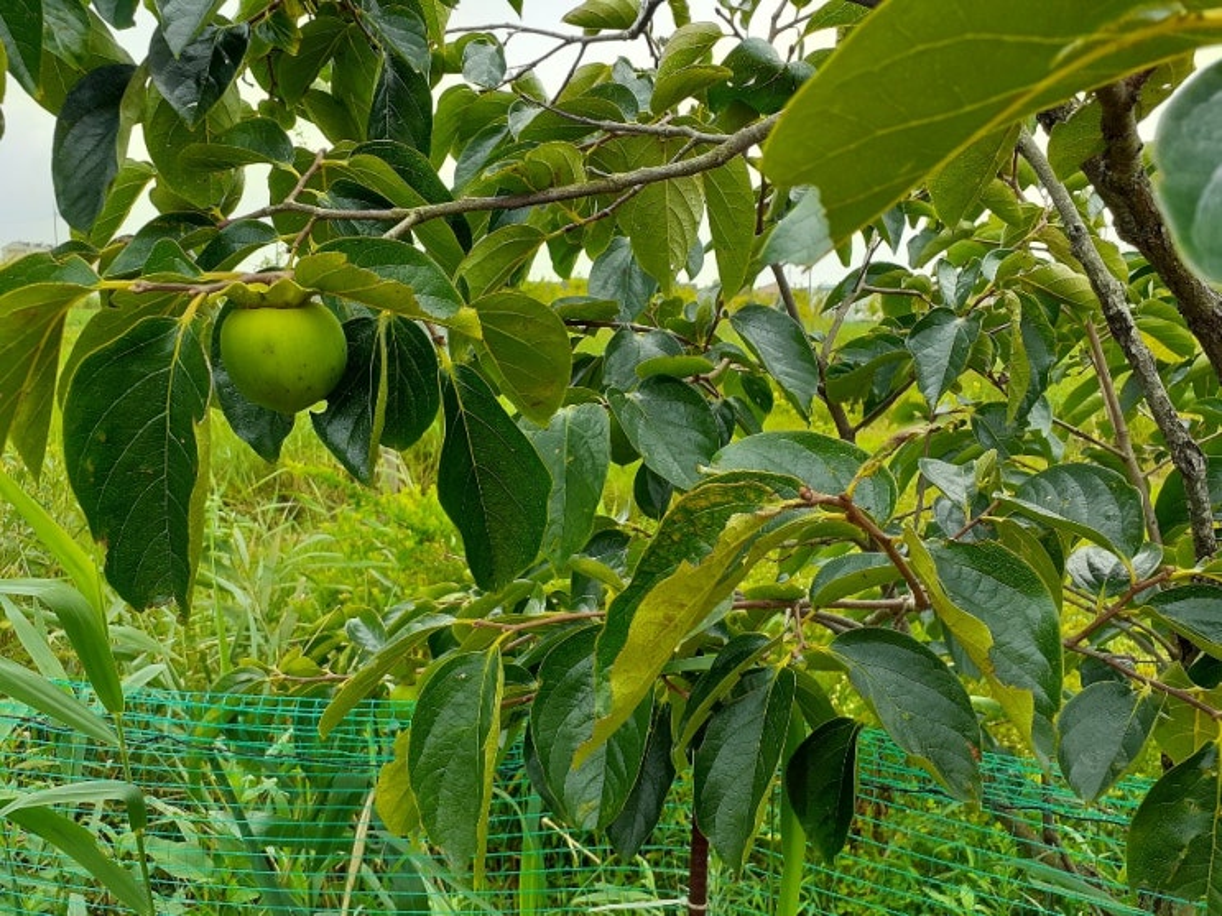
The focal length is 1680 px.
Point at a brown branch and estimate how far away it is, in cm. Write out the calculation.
Position in the image: (1120, 430)
Opposite edges: (1086, 319), (1158, 543)
Apparent size = √((1158 − 1086)² + (543 − 319)²) = 235 px
Physical size ≈ 19.4 cm
Distance = focal length × physical size ÷ apparent size = 1680 × 19.4 ÷ 235 = 138.7 cm
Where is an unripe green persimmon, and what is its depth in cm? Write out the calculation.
Position in the image: (283, 354)
Opposite edges: (221, 347), (346, 360)
Apparent size = √((346 − 221)² + (360 − 347)²) = 126 px
Physical size ≈ 5.9 cm
Distance = focal length × physical size ÷ apparent size = 1680 × 5.9 ÷ 126 = 78.7 cm
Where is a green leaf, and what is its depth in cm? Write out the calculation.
Position in the image: (140, 456)
Opposite edges: (137, 324), (143, 607)
Apparent size = √((143 − 137)² + (607 − 324)²) = 283 px
Physical size ≈ 12.8 cm
Distance = focal length × physical size ÷ apparent size = 1680 × 12.8 ÷ 283 = 76.0 cm
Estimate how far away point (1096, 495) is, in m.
1.002
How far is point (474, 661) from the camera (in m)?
0.981
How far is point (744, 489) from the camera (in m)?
0.777
